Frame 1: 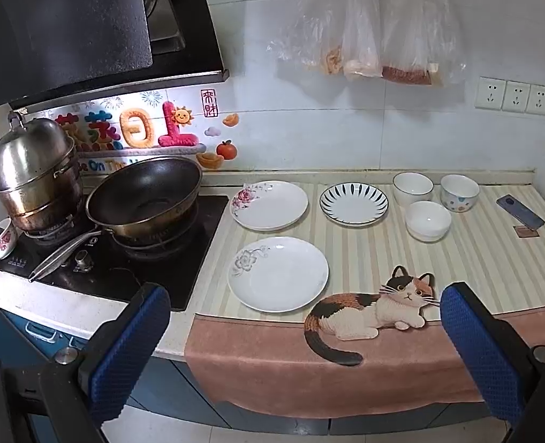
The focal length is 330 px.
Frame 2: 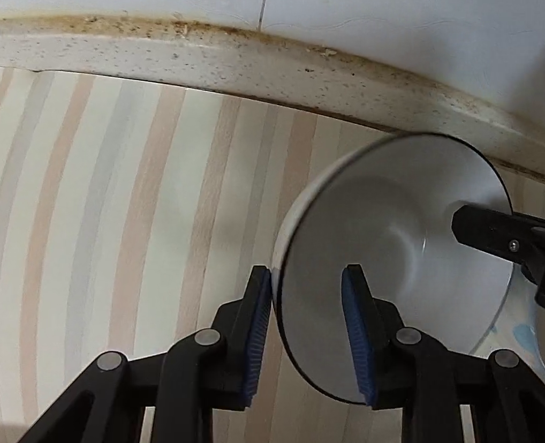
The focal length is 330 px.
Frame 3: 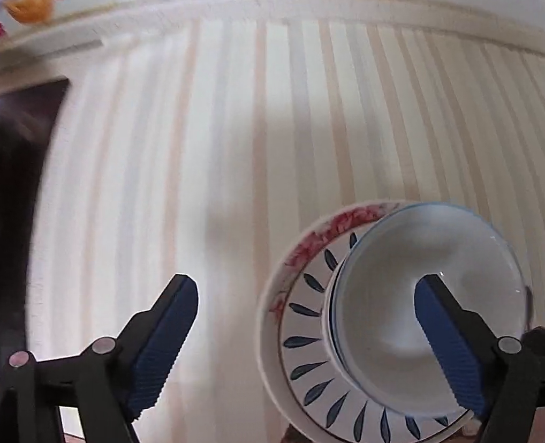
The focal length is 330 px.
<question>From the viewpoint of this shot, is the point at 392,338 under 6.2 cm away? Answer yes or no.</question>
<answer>No.</answer>
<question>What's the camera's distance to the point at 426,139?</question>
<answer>30.3 cm.</answer>
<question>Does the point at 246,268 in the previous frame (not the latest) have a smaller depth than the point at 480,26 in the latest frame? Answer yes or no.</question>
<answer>Yes.</answer>
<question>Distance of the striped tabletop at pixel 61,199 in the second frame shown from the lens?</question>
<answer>16.8 cm.</answer>
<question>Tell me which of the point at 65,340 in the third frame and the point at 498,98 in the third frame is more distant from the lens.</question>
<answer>The point at 498,98 in the third frame.</answer>
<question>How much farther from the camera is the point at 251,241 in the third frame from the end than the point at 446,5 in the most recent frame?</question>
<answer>46.4 cm.</answer>
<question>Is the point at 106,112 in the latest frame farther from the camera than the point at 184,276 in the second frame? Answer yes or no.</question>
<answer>Yes.</answer>
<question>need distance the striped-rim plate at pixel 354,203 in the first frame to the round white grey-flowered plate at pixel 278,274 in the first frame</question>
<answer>30.4 cm.</answer>
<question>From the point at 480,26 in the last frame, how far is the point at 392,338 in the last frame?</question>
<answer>43.7 cm.</answer>
